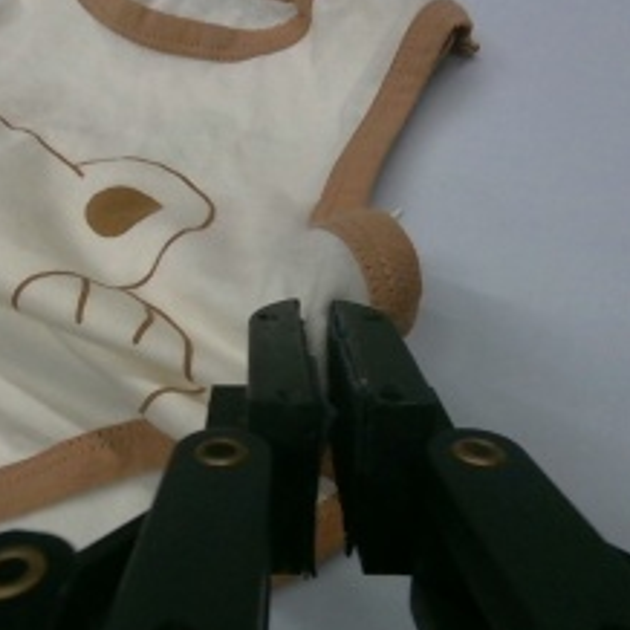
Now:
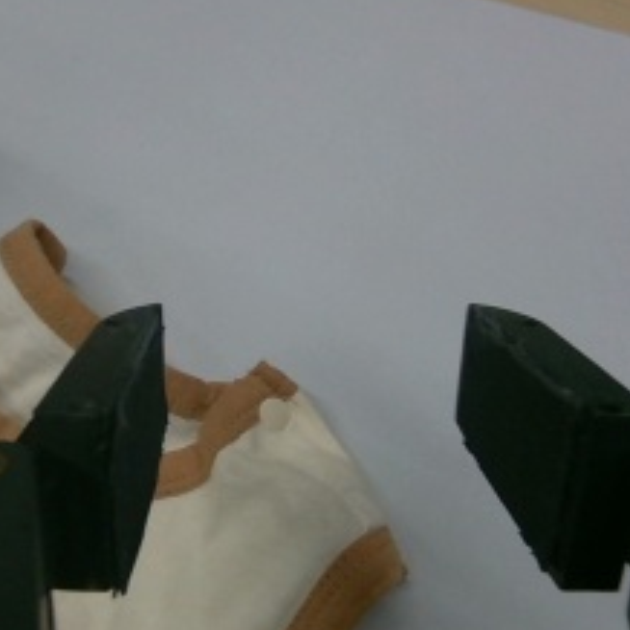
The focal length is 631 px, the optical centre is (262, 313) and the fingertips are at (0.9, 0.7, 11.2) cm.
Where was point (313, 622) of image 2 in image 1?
[406, 67]
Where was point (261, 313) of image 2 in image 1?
out of view
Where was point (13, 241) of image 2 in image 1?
out of view
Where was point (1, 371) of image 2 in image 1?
out of view
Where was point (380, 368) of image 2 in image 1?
out of view
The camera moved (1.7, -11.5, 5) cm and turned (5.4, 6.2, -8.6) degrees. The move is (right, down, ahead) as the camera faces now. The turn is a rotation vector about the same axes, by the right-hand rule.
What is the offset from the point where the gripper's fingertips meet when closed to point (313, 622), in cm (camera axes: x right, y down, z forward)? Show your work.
Same point in image 1: (406, 67)
Lens distortion: small
Without the rotation = (406, 67) rotated by (-5.4, -6.2, 8.6) degrees = (362, 155)
Parallax in y = 155 - 622 = -467 px
Pixels from centre = 155 - 313 = -158 px
Depth = (focal length * move down - pixels from centre * move ahead) / parallax = (631 * (-11.5) - (-158) * 5) / (-467) = (-7256.5 - (-790)) / (-467) = -6466.5 / (-467) = 13.8 cm
Right of the camera = (x - centre x) * depth / focal length = (313 - 262) * 13.8 / 631 = 1.1 cm
Down from the camera = (y - centre y) * depth / focal length = (622 - 313) * 13.8 / 631 = 6.8 cm
Offset = (right, down, depth) - fingertips = (1.1, 6.8, 13.8) - (0.9, 0.7, 11.2) = (0.2, 6.1, 2.6) cm
Between the fingers? no
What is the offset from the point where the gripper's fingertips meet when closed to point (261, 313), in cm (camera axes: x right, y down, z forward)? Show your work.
Same point in image 1: out of view, so can't triangulate
Depth by eye ≈ 20.3 cm
Right of the camera = (x - centre x) * depth / focal length = (261 - 262) * 20.3 / 631 = 0.0 cm
Down from the camera = (y - centre y) * depth / focal length = (313 - 313) * 20.3 / 631 = 0.0 cm
Offset = (right, down, depth) - fingertips = (0.0, 0.0, 20.3) - (0.9, 0.7, 11.2) = (-0.9, -0.7, 9.1) cm
Between the fingers? no
